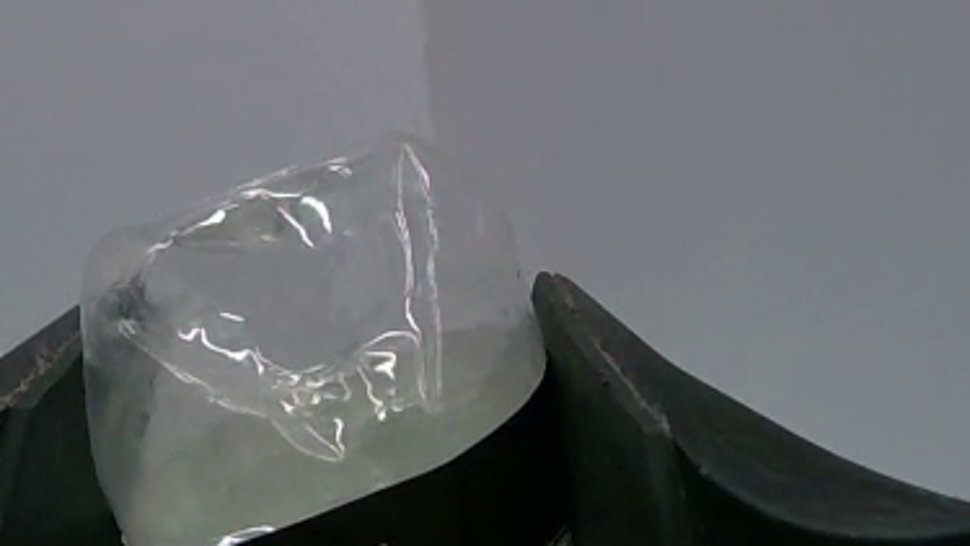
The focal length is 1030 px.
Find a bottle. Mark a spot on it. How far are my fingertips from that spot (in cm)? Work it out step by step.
Where the fingertips would meet: at (344, 305), depth ~ 14.9 cm
Bottle: at (327, 443), depth ~ 10.3 cm
Forward = object depth - fingertip depth = 10.3 - 14.9 = -4.6 cm
Right of the fingertips ~ 0.0 cm
Down from the fingertips ~ 0.8 cm
Total distance = sqrt(forward**2 + right**2 + down**2) = sqrt((-4.6)**2 + 0.0**2 + 0.8**2) = 4.7 cm
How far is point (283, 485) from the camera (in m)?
0.10
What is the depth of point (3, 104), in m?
0.45
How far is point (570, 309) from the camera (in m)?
0.13
